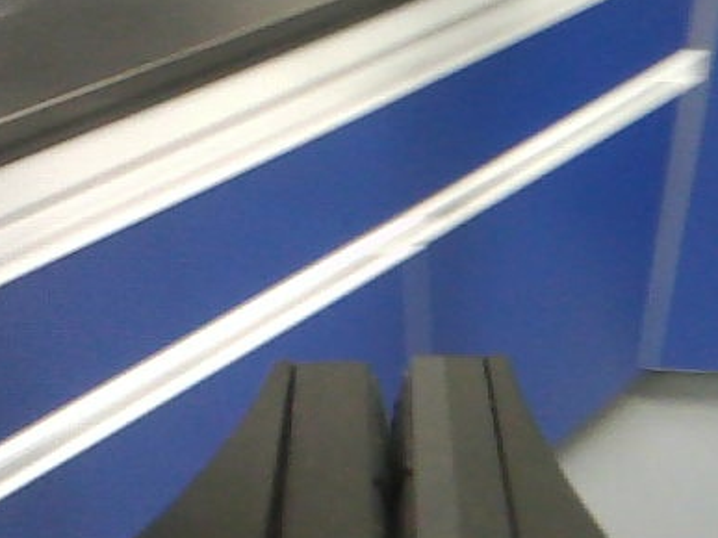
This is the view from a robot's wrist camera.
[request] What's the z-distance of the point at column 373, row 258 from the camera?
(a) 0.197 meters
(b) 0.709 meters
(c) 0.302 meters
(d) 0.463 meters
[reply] (b) 0.709 meters
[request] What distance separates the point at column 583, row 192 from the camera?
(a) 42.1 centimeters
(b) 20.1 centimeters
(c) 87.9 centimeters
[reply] (c) 87.9 centimeters
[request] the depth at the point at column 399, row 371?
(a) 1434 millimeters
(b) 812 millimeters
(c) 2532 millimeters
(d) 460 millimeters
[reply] (b) 812 millimeters
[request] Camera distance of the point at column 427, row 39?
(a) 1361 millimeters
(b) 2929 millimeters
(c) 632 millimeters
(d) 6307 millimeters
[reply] (c) 632 millimeters
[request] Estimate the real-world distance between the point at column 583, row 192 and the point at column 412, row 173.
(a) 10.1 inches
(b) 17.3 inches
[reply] (a) 10.1 inches
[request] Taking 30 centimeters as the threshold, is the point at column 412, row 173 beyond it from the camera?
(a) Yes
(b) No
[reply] (a) Yes
